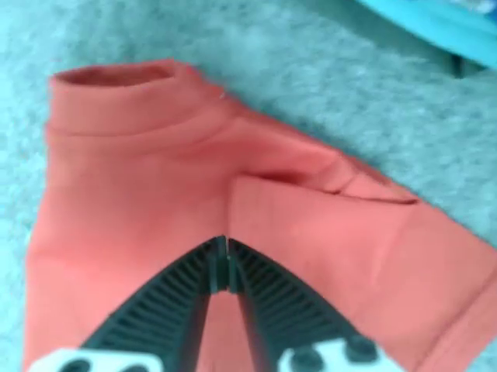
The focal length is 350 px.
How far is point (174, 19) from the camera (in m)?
0.151
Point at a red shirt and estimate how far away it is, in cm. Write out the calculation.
Position in the image: (140, 170)
Opposite edges: (39, 213), (448, 217)
Size in the image = √((448 − 39)² + (217 − 213)²) = 409 px
Real size ≈ 16.6 cm
Distance = focal length × real size / size in the image = 350 × 16.6 / 409 = 14.2 cm
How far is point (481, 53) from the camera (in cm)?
12.0
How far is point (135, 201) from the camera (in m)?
0.141
